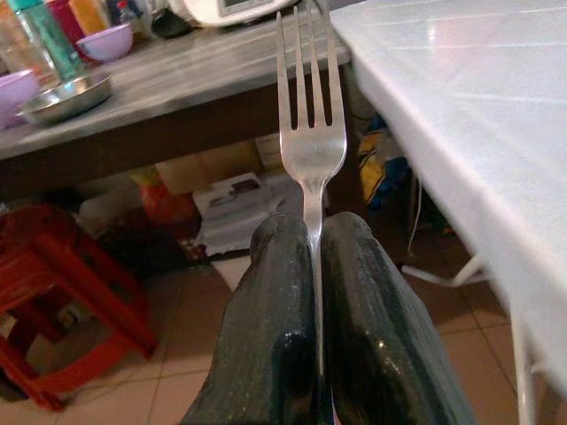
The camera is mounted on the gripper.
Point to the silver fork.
310,133
